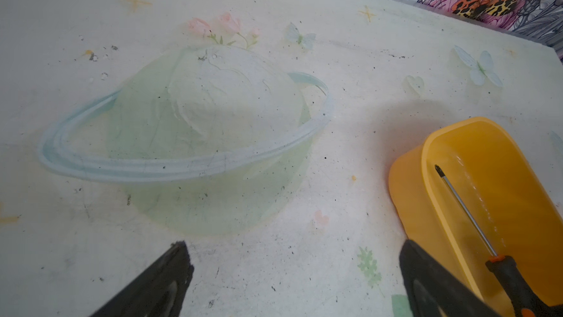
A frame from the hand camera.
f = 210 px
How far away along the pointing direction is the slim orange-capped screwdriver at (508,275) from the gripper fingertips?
7.3 cm.

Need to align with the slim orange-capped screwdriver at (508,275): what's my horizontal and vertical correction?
Right by 22.0 cm / down by 13.5 cm.

